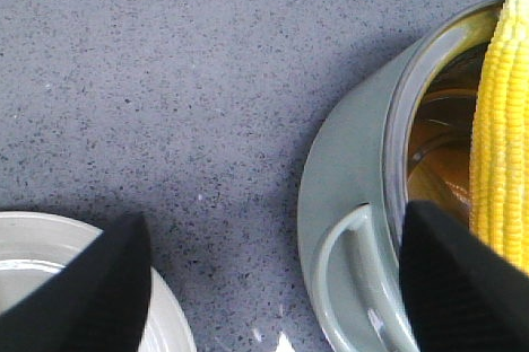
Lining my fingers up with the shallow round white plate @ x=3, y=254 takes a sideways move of 0.14 m to the left.
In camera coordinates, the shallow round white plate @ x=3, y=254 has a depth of 0.30 m.
